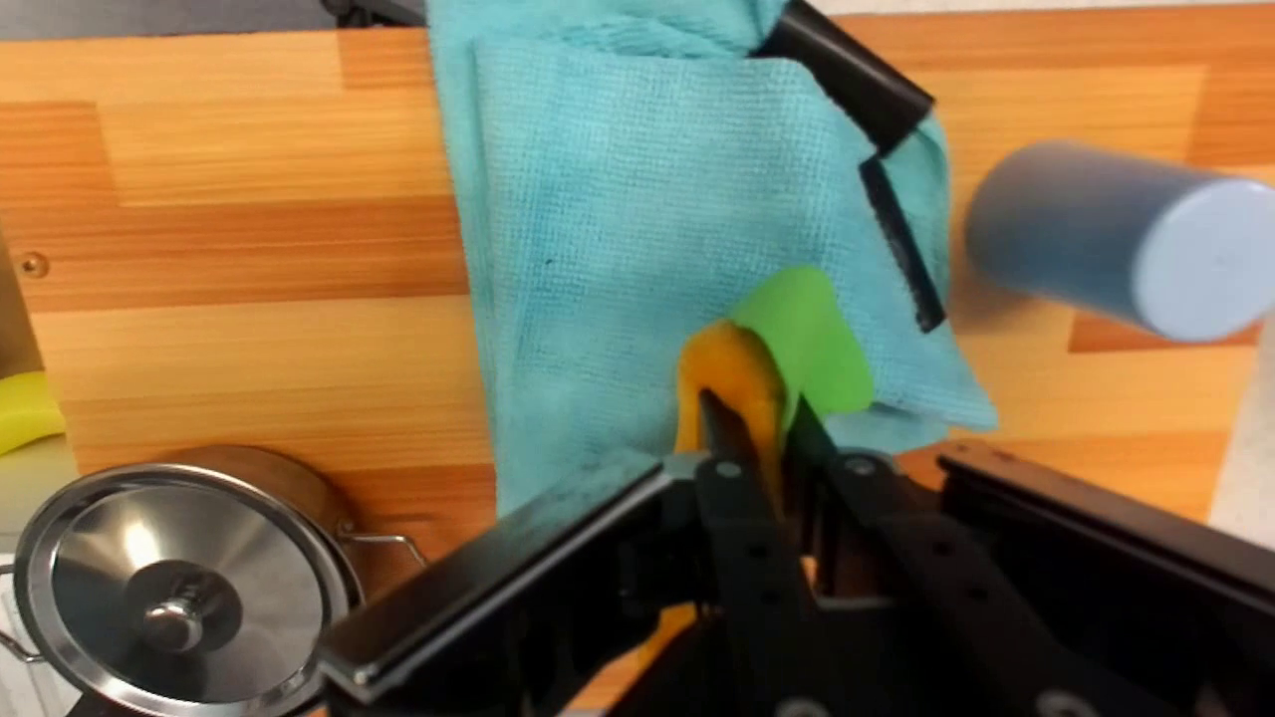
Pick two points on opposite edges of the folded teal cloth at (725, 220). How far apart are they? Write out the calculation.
True size ≈ 11.8 cm
Edges: (466, 258), (868, 200)
Size in pixels = √((868 − 466)² + (258 − 200)²) = 406 px
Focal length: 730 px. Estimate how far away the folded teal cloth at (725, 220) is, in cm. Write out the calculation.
Distance from the camera = focal length × true size ÷ size in pixels = 730 × 11.8 ÷ 406 = 21.2 cm
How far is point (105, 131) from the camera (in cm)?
20.8
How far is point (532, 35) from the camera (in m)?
0.201
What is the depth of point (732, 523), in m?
0.105
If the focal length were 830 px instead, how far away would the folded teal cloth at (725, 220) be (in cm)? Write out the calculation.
Distance from the camera = focal length × true size ÷ size in pixels = 830 × 11.8 ÷ 406 = 24.1 cm
